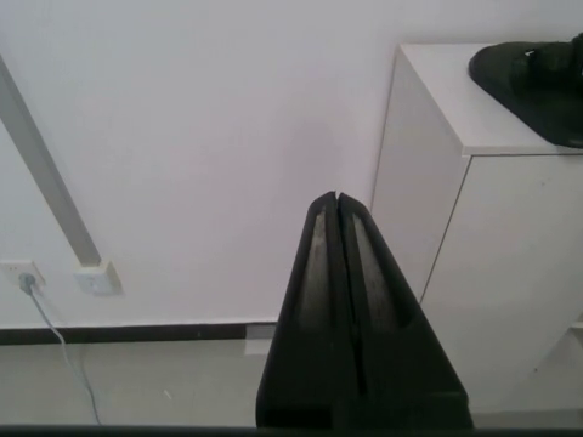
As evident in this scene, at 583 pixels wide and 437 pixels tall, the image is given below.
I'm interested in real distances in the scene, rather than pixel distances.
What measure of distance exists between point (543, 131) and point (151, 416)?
99.4 centimetres

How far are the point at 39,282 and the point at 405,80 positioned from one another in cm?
91.2

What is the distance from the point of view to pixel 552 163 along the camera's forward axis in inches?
14.93

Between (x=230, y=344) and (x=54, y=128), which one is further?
(x=230, y=344)

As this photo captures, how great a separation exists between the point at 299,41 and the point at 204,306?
0.695 m

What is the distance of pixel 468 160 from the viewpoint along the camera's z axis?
0.378 meters

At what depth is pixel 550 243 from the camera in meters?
0.467

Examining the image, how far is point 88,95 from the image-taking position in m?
0.640

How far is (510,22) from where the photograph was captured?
59.2 centimetres

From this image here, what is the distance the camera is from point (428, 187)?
1.582 feet

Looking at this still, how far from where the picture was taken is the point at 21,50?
594 millimetres

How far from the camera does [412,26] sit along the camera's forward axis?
591 mm

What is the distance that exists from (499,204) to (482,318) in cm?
23.9

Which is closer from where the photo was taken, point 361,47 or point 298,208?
point 361,47

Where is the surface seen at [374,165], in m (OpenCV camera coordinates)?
(0.158, -0.100, 0.746)

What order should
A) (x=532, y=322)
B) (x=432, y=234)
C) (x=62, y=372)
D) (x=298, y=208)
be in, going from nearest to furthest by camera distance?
(x=432, y=234) → (x=532, y=322) → (x=298, y=208) → (x=62, y=372)

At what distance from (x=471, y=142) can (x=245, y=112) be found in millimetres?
402

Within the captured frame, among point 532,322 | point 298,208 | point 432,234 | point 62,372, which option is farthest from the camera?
point 62,372

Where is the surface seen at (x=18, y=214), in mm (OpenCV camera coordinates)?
(-543, -8, 794)

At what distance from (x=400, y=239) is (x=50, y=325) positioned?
0.936 meters

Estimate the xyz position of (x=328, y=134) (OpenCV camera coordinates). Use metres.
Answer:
(0.066, -0.149, 0.699)

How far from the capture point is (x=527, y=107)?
402mm

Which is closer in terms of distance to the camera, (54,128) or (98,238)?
(54,128)
